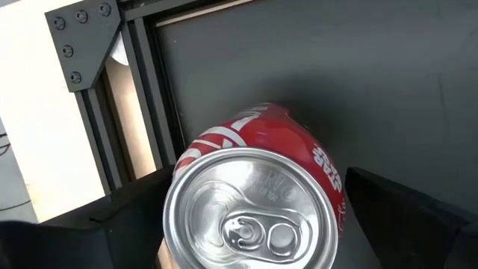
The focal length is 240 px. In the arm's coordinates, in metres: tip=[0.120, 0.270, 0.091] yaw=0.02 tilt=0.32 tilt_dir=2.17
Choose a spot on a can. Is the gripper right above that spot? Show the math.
Can: at (255, 205)
Where the gripper would land: (263, 179)
Gap right in the picture ~ 0.001 m
Gap up in the picture ~ 0.002 m
Picture right, in the arm's axes = (cos(yaw), sin(yaw)) = (cos(0.02), sin(0.02)) = (1.000, 0.020)
Picture up, in the arm's axes = (-sin(yaw), cos(yaw)) = (-0.020, 1.000)
Move = gap right * picture right + gap up * picture up = 0.001 * (1.000, 0.020) + 0.002 * (-0.020, 1.000) = (0.001, 0.002) m
Goal = tip + move = (0.120, 0.270) + (0.001, 0.002) = (0.121, 0.272) m
Length of the move = sqrt(0.001**2 + 0.002**2) = 0.002 m
Lined up (within 0.02 m)? 0.002 < 0.02, so yes
